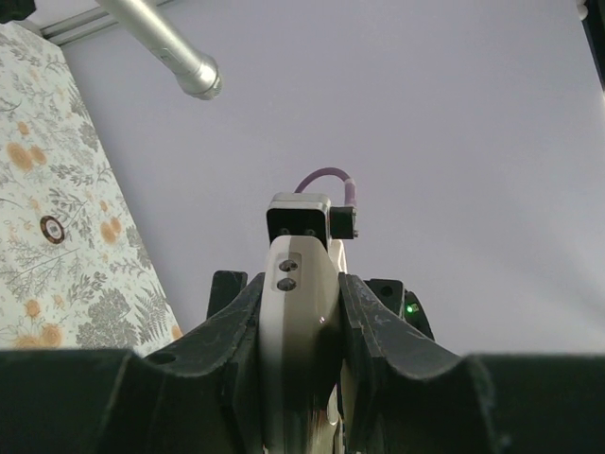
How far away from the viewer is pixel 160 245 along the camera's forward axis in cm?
82.6

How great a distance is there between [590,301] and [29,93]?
1.087 metres

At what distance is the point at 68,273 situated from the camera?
549mm

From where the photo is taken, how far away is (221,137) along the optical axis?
0.804 m

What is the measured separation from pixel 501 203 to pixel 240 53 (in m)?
0.594

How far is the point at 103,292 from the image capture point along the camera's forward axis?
0.611 metres

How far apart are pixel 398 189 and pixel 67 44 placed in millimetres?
698

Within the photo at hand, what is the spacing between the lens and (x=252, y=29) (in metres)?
0.784

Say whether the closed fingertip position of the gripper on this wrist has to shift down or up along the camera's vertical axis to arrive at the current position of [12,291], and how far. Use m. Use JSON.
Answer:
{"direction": "down", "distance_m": 0.050}

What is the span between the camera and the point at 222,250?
82.4 centimetres

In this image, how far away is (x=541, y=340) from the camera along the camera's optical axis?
32.61 inches

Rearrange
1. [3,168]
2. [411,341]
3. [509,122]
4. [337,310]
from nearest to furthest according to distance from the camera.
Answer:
[411,341] → [337,310] → [3,168] → [509,122]

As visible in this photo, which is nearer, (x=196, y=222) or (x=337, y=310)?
(x=337, y=310)

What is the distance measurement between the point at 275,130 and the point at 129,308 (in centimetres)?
41.6

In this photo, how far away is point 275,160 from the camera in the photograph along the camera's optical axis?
806 mm

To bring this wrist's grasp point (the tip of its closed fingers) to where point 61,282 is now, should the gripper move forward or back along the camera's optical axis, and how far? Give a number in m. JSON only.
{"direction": "forward", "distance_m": 0.382}

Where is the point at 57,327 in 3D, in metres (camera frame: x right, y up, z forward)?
(-0.293, -0.120, 0.492)

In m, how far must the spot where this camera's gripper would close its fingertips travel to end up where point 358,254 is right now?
0.681

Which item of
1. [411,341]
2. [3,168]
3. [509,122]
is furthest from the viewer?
[509,122]

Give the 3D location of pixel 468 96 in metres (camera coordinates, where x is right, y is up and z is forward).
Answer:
(0.325, 0.255, 0.785)

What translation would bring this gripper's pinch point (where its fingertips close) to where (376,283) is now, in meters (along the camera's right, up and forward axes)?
(0.044, -0.015, 0.104)

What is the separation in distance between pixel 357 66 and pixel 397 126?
0.453 ft

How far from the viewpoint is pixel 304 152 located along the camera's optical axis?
0.803m

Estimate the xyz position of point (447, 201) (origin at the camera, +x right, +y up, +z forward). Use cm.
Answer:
(29.1, 5.0, 80.4)

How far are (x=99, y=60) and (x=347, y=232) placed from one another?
0.741m

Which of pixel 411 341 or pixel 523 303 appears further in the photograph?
pixel 523 303

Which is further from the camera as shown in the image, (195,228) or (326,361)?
(195,228)
